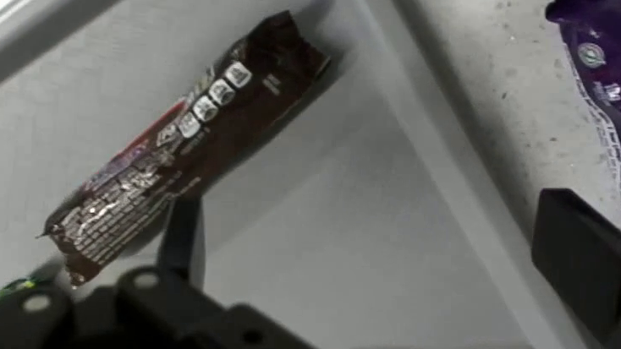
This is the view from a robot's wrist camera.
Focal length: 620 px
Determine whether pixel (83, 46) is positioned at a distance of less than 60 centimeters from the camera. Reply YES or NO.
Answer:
YES
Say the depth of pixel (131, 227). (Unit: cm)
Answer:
23.4 centimeters
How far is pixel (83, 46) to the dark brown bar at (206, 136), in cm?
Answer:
6.8 centimeters
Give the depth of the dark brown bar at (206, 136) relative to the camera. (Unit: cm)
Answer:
21.7 centimeters
